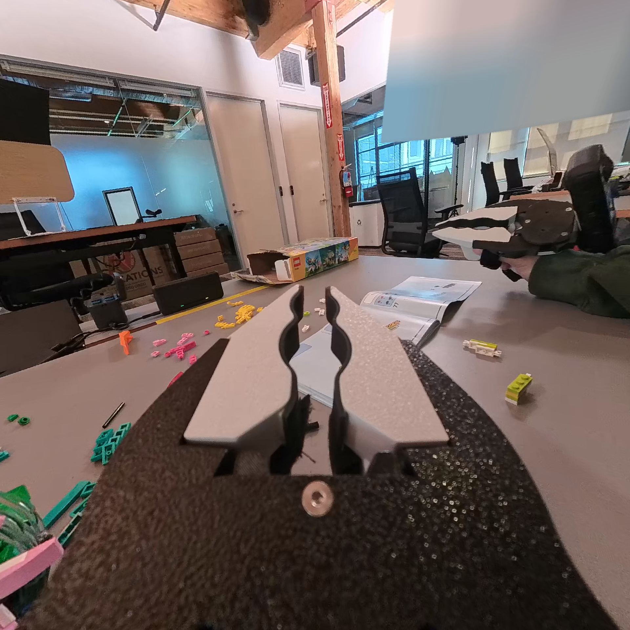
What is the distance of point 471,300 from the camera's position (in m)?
0.401

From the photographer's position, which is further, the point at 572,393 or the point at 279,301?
the point at 572,393

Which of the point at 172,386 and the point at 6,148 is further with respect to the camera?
the point at 6,148

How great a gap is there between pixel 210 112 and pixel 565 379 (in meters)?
4.560

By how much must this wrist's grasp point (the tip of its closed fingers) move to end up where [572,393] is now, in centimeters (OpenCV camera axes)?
(20.2, 7.7, 5.6)

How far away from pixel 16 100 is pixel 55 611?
173.8 cm

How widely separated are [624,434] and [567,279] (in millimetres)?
230

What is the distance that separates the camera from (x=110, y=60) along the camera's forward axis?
2812 millimetres

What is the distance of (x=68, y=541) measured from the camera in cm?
15.2

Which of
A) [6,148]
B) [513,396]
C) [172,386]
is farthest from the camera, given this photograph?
[6,148]

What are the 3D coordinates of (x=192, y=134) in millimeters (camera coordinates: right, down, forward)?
(-1649, -2424, 3547)

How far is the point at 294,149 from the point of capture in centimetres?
456.7

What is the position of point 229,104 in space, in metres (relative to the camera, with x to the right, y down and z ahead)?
(-1.208, -2.982, 3.750)

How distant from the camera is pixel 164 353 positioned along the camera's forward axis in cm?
35.7

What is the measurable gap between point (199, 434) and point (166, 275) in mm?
4263

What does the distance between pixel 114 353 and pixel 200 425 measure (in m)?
0.418

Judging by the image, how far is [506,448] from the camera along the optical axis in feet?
0.204

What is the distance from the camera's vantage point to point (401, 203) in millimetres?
2099

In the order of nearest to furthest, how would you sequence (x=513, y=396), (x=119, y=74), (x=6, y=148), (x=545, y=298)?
(x=513, y=396) → (x=545, y=298) → (x=6, y=148) → (x=119, y=74)

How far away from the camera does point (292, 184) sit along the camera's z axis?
4.699 meters

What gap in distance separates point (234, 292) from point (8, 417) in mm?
402

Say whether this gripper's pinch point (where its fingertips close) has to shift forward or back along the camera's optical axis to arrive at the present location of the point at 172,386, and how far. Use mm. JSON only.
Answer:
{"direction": "back", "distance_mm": 75}

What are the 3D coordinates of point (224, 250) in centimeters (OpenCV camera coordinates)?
(-143.2, -102.3, 417.2)

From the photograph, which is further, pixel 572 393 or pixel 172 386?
pixel 572 393

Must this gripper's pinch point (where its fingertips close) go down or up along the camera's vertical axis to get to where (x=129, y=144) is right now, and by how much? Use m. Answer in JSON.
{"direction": "up", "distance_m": 2.014}

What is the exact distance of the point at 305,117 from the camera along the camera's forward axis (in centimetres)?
458.8

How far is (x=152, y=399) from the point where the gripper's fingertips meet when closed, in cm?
23.2
